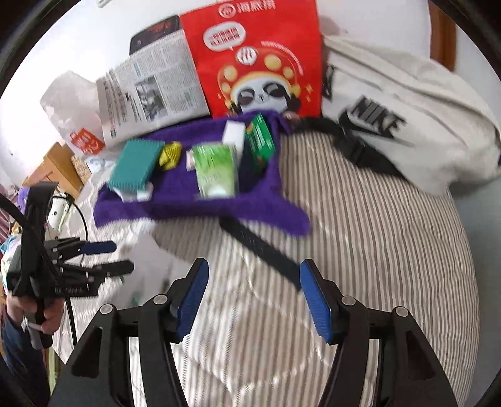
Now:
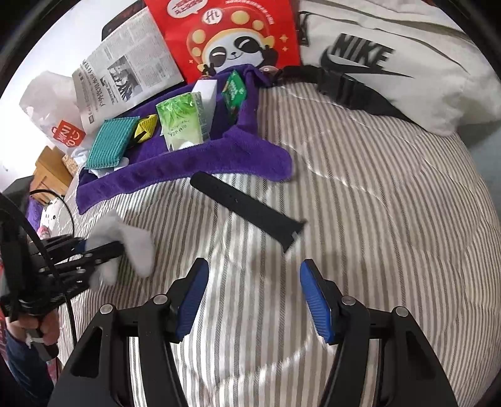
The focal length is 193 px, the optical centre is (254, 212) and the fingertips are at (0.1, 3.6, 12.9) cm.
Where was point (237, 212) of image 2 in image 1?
[261, 256]
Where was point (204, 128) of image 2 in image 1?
[235, 177]
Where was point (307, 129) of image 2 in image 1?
[321, 187]
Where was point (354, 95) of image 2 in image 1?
[365, 158]
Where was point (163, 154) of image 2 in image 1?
[198, 199]
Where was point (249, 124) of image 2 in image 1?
[278, 185]
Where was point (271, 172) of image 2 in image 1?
[292, 228]
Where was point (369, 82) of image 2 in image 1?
[379, 145]
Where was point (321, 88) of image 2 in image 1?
[335, 144]
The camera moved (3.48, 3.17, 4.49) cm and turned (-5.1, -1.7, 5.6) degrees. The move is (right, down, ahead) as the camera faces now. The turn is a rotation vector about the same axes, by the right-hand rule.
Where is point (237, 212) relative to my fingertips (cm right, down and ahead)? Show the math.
Same point in image 1: (261, 256)
Lens distortion: small
With the camera's turn undone = (261, 256) rotated by (5.1, 1.7, -5.6) degrees = (270, 237)
Parallax in x = 270 − 237 = 33 px
Pixels from centre = 270 − 254 = 16 px
Depth = (focal length × move right − pixels from centre × move ahead) / parallax = (193 × 3.48 − 16 × 4.49) / 33 = (671.64 − 71.84) / 33 = 599.8 / 33 = 18.2 cm
Right of the camera = (x − centre x) × depth / focal length = (237 − 254) × 18.2 / 193 = -1.6 cm
Down from the camera = (y − centre y) × depth / focal length = (212 − 212) × 18.2 / 193 = 0.0 cm
From the fingertips = (right, down, depth) − fingertips = (-1.6, 0.0, 18.2) − (0.1, 3.6, 12.9) = (-1.7, -3.6, 5.3) cm
If I closed now, would that point be between the fingertips? no
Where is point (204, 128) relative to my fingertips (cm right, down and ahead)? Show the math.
Same point in image 1: (235, 177)
Lens distortion: too large to triangulate
Estimated depth ≈ 19.9 cm
Right of the camera ≈ -5.6 cm
Down from the camera ≈ -9.6 cm
From the fingertips = (right, down, depth) − fingertips = (-5.6, -9.6, 19.9) − (0.1, 3.6, 12.9) = (-5.7, -13.2, 7.0) cm
If I closed now, would that point be between the fingertips? no
